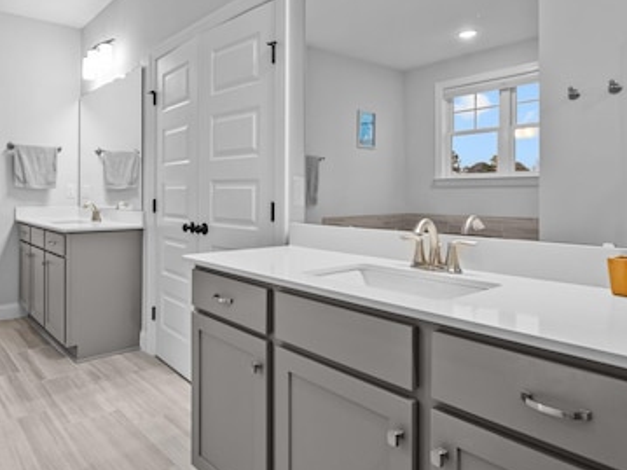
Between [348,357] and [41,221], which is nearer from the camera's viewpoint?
[348,357]

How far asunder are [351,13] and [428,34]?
35 cm

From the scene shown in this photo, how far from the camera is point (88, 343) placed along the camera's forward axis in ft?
9.55

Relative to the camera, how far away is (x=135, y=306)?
3.15m

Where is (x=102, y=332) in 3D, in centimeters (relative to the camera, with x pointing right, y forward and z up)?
(-140, 297, -64)

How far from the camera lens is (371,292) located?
3.86 feet

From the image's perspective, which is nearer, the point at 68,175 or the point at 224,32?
the point at 224,32

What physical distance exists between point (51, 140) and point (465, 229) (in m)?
3.75

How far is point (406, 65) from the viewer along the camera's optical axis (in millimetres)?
1632

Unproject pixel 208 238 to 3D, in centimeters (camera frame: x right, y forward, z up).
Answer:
(-59, 253, -1)

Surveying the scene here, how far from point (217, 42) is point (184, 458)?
197cm

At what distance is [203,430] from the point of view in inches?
65.8

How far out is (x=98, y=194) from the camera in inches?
145

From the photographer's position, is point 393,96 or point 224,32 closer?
point 393,96

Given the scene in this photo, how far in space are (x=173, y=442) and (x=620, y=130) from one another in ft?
6.48

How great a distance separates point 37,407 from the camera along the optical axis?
2.28 meters

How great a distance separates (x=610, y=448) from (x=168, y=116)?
8.57 ft

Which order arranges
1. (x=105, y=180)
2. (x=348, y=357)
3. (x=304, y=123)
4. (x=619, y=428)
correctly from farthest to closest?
(x=105, y=180)
(x=304, y=123)
(x=348, y=357)
(x=619, y=428)

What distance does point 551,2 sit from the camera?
1335mm

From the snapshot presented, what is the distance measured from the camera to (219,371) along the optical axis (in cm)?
159

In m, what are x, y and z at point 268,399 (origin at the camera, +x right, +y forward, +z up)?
(-0.15, 1.41, -0.46)

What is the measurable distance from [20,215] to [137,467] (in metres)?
2.79

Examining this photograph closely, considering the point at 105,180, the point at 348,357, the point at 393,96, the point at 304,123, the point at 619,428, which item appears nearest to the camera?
the point at 619,428
